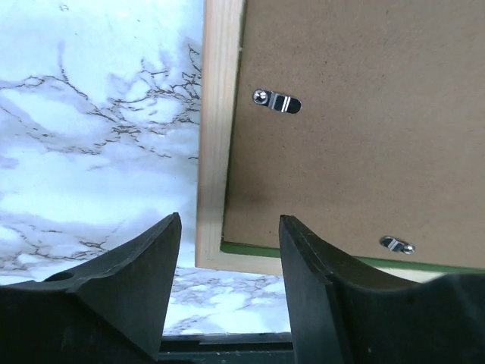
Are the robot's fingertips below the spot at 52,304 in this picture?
no
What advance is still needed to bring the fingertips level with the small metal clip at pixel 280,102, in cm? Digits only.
4.2
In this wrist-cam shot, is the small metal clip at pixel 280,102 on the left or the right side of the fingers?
right
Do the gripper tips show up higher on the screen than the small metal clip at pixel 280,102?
no
